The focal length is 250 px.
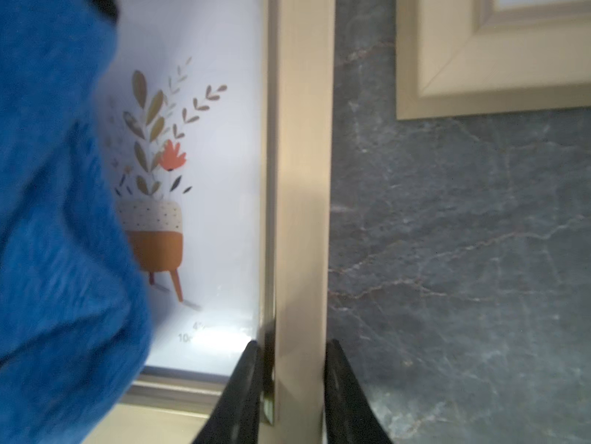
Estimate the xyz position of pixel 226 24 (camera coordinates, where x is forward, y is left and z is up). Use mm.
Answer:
(90, 26, 68)

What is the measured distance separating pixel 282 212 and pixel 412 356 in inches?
2.90

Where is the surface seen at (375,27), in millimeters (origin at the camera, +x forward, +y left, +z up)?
(90, -29, 66)

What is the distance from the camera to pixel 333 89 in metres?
0.093

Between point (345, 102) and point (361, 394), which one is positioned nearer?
point (361, 394)

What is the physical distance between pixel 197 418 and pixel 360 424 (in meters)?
0.084

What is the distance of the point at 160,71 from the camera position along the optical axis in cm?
9.4

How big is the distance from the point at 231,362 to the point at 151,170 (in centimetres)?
8.3

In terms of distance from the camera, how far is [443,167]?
9.3 centimetres

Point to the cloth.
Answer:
[21,230]

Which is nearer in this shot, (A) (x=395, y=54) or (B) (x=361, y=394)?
(B) (x=361, y=394)

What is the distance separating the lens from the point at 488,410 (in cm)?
9.8

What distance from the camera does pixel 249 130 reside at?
9.5 cm

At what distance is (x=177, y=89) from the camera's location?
0.095 m

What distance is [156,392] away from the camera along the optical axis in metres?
0.114

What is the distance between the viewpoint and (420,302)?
98 millimetres

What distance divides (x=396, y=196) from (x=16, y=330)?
134 millimetres
